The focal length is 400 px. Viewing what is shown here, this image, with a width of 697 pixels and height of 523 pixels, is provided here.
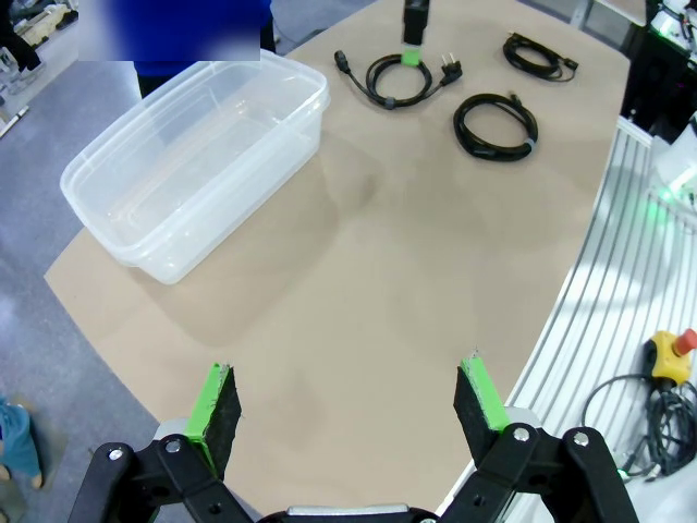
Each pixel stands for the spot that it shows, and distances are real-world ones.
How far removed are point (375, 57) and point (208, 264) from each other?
1.591 ft

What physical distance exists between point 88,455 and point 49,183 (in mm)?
1474

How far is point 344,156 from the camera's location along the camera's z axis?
544 mm

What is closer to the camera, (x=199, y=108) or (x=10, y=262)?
(x=199, y=108)

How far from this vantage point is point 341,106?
595 mm

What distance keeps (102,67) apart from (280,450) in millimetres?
2942

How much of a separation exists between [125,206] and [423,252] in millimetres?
413

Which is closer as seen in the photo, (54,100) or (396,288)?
(396,288)

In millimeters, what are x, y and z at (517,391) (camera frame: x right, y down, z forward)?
(254, 184, 533)

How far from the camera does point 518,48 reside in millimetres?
694

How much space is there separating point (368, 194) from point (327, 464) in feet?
1.094

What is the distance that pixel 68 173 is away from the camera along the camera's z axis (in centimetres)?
39.9

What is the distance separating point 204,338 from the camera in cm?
42.7

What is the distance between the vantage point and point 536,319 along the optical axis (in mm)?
431

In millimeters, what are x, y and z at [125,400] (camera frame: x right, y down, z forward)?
(-803, 478, 1222)

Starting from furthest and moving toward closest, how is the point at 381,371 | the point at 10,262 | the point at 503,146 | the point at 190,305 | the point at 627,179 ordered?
1. the point at 10,262
2. the point at 627,179
3. the point at 503,146
4. the point at 190,305
5. the point at 381,371

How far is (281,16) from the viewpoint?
91.00 inches

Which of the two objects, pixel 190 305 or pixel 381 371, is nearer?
pixel 381 371

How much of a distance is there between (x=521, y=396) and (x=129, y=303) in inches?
22.10

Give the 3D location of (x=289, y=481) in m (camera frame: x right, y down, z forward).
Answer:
(-0.059, 0.215, 0.357)

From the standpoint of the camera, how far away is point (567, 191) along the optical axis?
0.519 metres

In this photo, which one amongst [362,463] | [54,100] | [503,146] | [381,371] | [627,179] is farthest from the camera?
[54,100]

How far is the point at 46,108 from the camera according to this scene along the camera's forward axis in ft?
6.670
